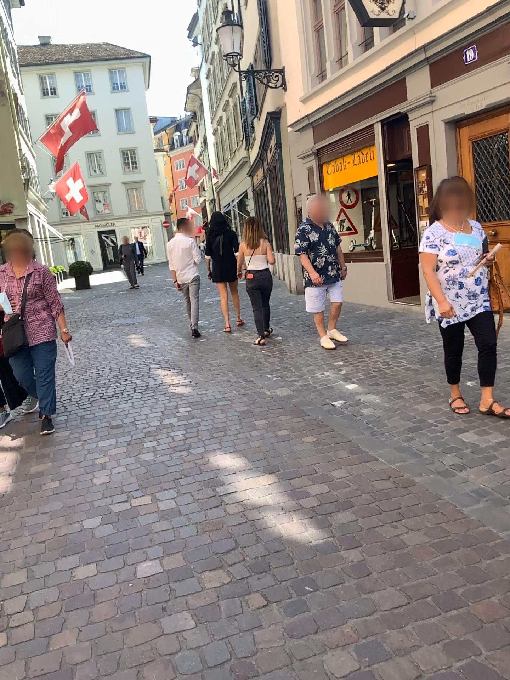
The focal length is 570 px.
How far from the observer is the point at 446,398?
13.9 feet

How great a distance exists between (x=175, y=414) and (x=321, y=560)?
94.0 inches

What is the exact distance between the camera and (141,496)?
3.05 m

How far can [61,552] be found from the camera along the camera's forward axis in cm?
256

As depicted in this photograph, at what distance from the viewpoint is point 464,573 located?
215 centimetres

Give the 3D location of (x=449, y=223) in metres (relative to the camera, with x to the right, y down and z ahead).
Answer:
(1.25, -0.74, 3.68)

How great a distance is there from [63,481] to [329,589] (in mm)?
1881

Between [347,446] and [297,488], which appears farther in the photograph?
[347,446]

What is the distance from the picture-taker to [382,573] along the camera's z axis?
219 cm

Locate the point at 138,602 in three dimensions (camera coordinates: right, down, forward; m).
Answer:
(-0.45, 1.00, 2.15)

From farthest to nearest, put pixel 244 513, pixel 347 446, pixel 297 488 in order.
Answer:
pixel 347 446
pixel 297 488
pixel 244 513

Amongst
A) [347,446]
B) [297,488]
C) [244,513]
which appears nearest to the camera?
[244,513]

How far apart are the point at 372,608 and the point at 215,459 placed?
1.64 metres

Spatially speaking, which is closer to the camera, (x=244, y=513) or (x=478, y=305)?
(x=244, y=513)

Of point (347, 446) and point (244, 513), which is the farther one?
point (347, 446)

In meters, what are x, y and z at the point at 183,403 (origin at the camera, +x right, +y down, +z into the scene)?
(-0.61, 0.55, 4.78)

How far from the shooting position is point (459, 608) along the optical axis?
196cm

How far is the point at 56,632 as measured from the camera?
6.70ft

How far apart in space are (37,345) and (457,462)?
10.2ft

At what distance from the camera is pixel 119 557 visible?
247cm

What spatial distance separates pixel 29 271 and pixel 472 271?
317cm

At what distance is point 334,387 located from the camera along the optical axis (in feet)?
15.9

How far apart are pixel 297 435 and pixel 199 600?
178 cm
